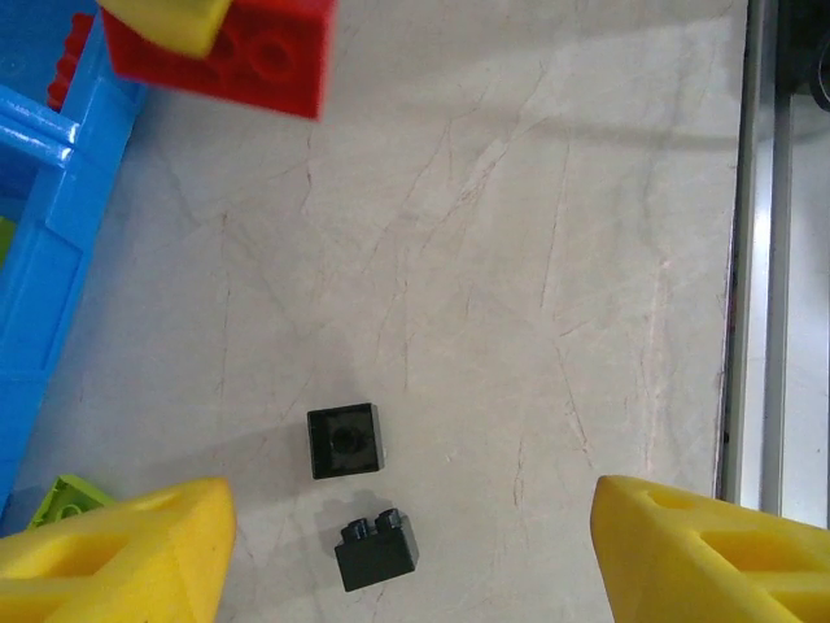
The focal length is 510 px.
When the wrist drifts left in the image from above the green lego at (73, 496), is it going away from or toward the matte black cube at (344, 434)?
Away from.
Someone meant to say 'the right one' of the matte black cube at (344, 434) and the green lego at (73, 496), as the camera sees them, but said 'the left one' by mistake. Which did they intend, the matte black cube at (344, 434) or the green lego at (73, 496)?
The matte black cube.
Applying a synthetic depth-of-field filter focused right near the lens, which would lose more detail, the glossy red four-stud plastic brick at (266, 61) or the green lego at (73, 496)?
The green lego.
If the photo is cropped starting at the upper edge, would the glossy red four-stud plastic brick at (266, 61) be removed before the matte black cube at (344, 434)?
Yes.
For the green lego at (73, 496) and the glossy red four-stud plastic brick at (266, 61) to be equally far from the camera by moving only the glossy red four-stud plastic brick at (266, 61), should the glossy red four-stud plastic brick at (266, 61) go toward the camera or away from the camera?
Away from the camera.
